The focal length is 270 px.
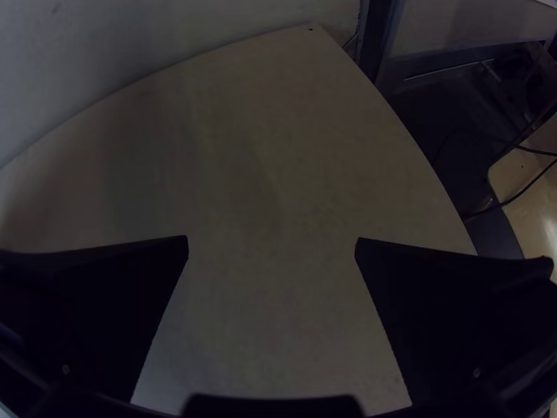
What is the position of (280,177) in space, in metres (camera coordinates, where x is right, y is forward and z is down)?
(0.002, 0.285, -0.034)

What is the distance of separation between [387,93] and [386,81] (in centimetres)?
6.1

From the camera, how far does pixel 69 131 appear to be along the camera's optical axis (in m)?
0.332

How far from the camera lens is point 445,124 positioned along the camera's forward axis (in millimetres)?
1332

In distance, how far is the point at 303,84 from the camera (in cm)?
32.5

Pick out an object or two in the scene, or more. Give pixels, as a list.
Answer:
- side table (552, 224)

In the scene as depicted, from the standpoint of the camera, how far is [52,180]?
11.91 inches

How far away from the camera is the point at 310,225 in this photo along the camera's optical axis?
26.8 centimetres

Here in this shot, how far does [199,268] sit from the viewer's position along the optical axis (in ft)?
0.851

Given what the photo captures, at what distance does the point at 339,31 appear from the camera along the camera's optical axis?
420mm

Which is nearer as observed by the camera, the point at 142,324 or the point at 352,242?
the point at 142,324

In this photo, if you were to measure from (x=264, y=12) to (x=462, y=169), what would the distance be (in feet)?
4.587

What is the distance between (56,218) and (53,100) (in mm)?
213

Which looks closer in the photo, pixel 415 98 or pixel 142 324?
pixel 142 324

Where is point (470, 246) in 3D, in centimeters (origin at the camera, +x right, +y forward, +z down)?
(22.0, 24.6, 5.0)

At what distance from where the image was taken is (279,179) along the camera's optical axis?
0.285 metres

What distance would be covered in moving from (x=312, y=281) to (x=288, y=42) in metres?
0.346

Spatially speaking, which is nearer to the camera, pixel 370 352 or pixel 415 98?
pixel 370 352
